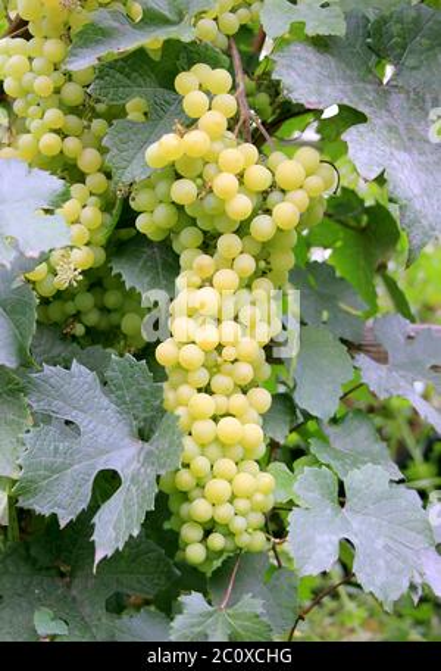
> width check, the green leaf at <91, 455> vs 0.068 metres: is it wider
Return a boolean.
True
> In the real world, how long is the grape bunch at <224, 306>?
0.294 metres
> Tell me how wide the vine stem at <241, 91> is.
0.005 metres
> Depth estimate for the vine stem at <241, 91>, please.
0.875 metres
